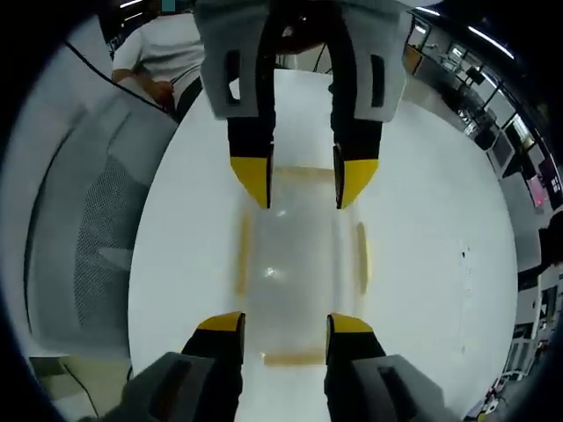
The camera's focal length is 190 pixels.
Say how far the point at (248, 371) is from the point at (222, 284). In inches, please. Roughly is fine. Approx. 5 in.
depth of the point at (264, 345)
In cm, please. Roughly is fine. Approx. 19 cm.
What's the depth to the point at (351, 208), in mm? Approx. 249 mm.
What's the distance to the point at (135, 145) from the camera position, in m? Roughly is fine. Approx. 0.23 m.
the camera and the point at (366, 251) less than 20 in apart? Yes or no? Yes.
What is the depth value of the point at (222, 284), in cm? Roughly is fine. Approx. 21 cm.
